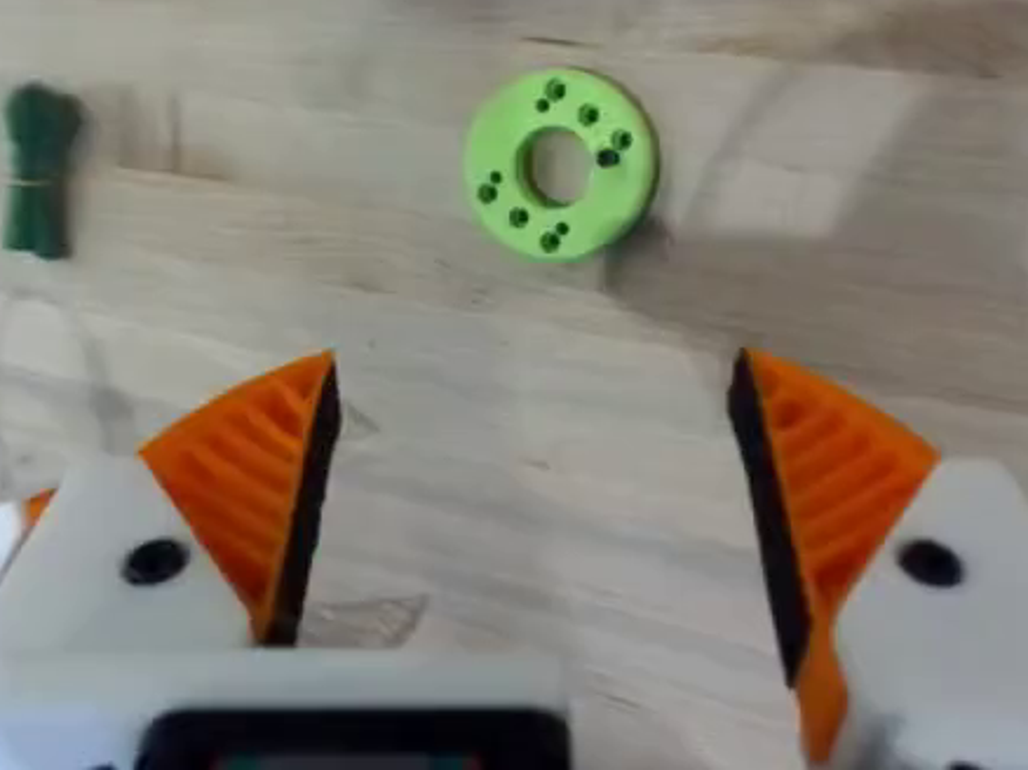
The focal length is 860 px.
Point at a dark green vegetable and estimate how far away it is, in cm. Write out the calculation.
Pixel: (38, 167)
Edge pixels: (42, 257), (45, 85)
Size in pixels = √((45 - 42)² + (257 - 85)²) = 172 px
Real size ≈ 9.8 cm
Distance = focal length · real size / size in pixels = 860 · 9.8 / 172 = 49.0 cm
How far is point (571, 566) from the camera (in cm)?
45.8
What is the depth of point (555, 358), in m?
0.437
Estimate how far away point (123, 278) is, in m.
0.510
